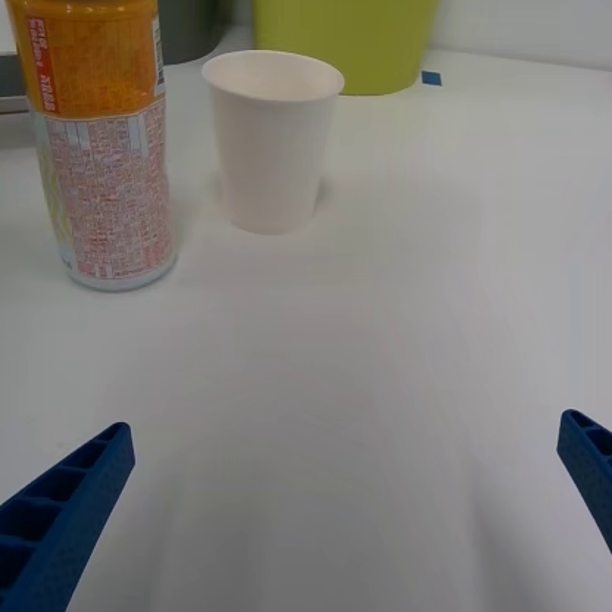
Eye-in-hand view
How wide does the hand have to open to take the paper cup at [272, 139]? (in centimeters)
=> 5.8 cm.
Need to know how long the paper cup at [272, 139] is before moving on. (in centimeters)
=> 9.9 cm.
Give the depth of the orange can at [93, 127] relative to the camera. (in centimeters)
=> 21.9 cm.
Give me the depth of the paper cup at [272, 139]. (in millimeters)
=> 279 mm.
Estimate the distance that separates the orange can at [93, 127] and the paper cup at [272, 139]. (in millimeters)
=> 86 mm.
